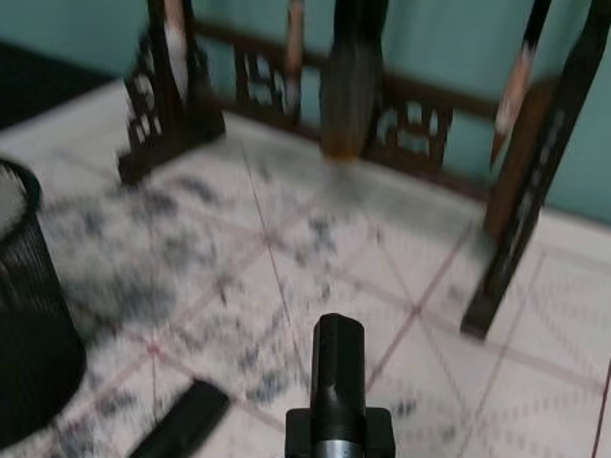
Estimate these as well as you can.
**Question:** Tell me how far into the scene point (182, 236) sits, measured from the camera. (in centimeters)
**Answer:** 29.0cm

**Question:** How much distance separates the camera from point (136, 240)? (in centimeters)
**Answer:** 28.7cm

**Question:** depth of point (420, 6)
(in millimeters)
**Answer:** 364mm

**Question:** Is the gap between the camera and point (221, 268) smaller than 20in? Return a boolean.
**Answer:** true

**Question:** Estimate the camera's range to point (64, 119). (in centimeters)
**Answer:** 37.2cm

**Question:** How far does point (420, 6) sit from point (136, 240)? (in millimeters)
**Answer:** 243mm

